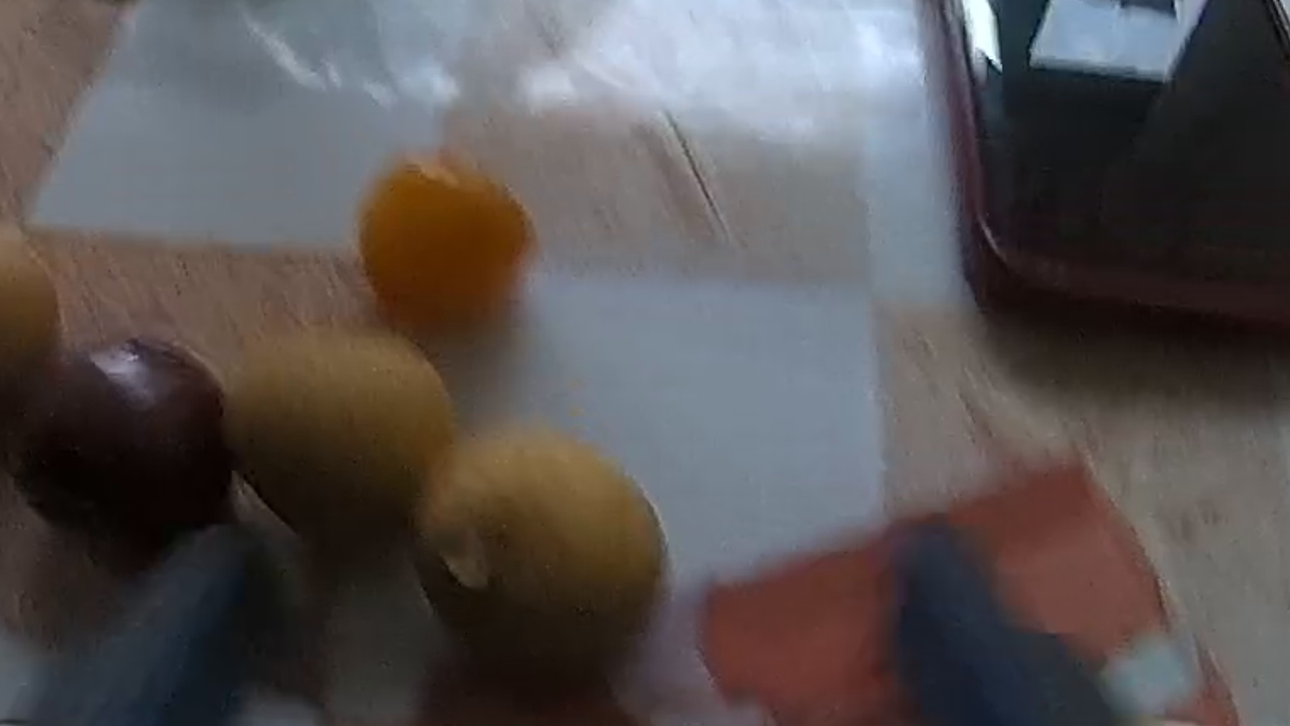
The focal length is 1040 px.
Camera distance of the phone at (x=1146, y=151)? It's 5.8 in away.
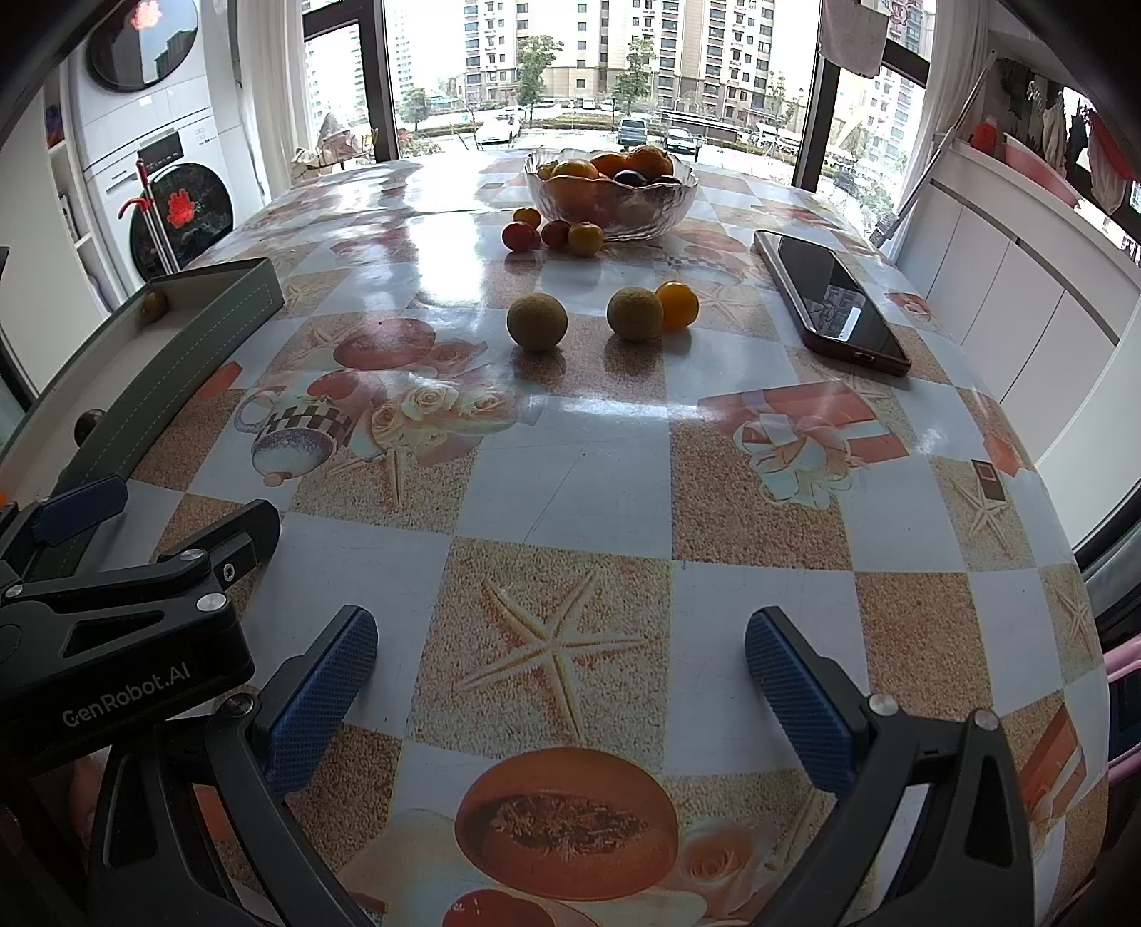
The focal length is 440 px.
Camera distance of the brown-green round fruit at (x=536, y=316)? It's 6.7 in away.
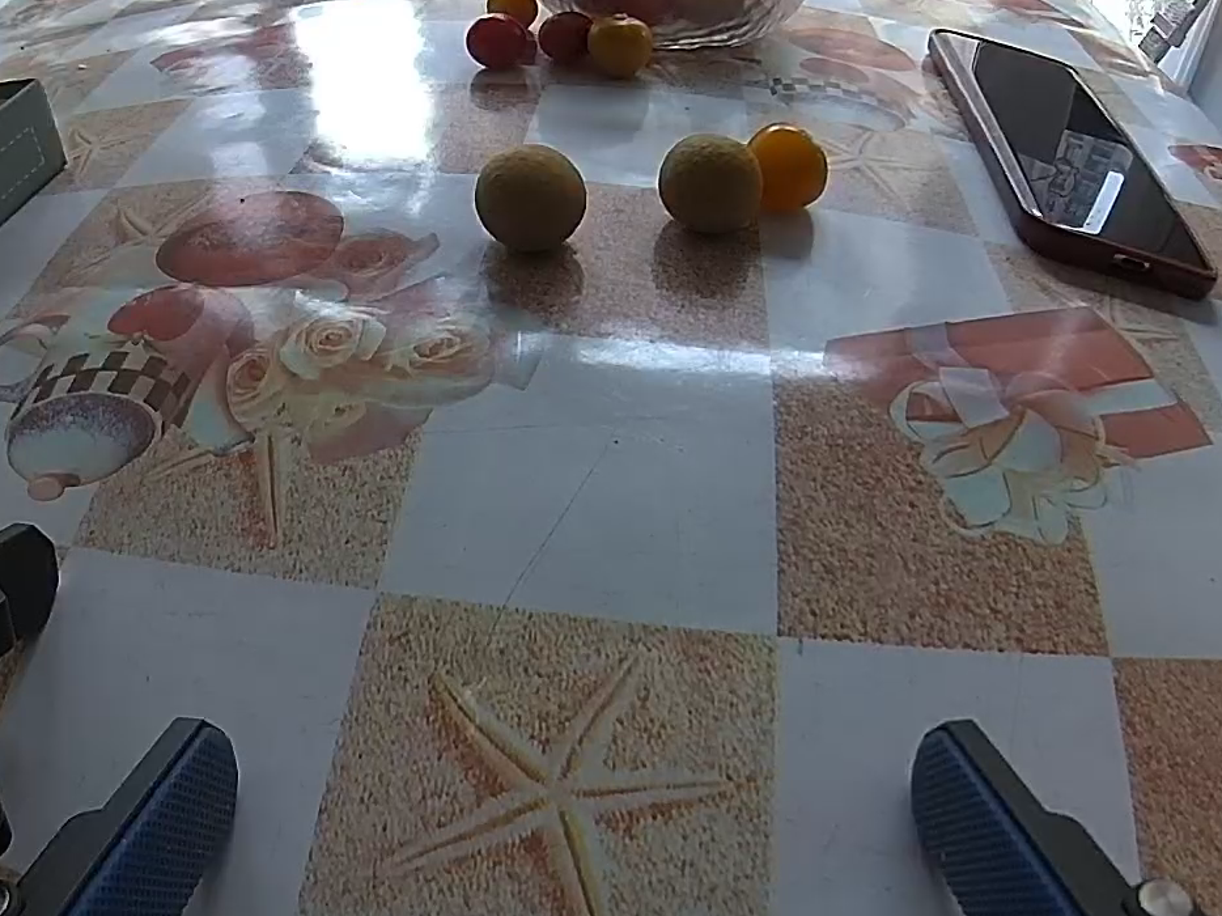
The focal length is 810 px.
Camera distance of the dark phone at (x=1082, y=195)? It's 7.9 in away.
